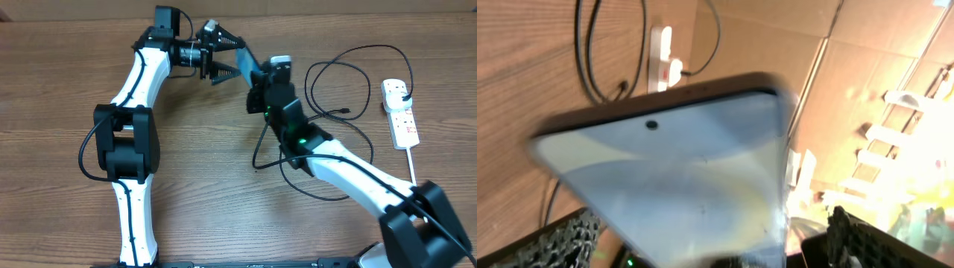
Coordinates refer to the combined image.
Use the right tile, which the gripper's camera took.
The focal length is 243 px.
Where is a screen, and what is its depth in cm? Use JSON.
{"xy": [686, 164], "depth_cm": 7.3}
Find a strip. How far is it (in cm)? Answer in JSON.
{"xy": [660, 67], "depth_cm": 48.0}
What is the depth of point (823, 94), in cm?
89.2
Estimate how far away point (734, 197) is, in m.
0.09
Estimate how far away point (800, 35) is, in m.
0.81
